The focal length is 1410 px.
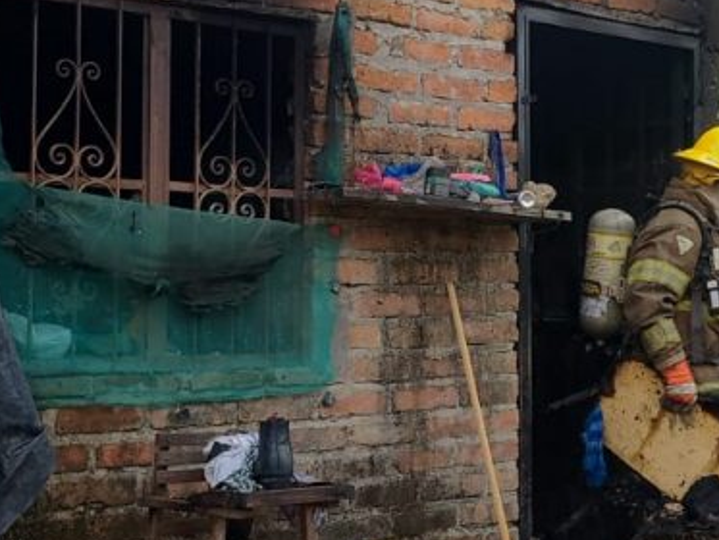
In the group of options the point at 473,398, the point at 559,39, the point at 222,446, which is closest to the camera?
the point at 222,446

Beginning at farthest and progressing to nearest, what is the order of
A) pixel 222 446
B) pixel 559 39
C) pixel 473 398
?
pixel 559 39 > pixel 473 398 > pixel 222 446

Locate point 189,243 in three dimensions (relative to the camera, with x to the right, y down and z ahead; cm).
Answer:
(-58, -9, 481)

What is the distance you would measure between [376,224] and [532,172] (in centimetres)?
252

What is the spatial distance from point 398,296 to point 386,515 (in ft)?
2.77

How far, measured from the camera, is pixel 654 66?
6947 millimetres

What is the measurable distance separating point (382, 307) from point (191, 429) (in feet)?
3.10

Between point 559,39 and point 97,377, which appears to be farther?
point 559,39

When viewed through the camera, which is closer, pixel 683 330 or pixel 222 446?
pixel 222 446

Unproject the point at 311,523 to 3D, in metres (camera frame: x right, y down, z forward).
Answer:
(-0.15, 0.81, 4.54)

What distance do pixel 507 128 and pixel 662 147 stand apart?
141 cm

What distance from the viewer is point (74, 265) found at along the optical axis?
4602 millimetres

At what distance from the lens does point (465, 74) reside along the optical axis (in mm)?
5697

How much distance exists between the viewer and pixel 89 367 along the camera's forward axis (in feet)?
15.3

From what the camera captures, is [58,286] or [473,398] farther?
[473,398]

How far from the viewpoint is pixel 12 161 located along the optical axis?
482 cm

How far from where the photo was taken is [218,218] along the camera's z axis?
486cm

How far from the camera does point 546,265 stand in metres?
7.50

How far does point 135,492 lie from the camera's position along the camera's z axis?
4.75 metres

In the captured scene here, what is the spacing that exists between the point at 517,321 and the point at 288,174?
133 cm

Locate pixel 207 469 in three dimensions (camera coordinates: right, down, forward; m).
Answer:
(-0.48, 0.63, 4.50)

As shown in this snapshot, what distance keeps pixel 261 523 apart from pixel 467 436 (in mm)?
1041

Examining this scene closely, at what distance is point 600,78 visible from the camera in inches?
290
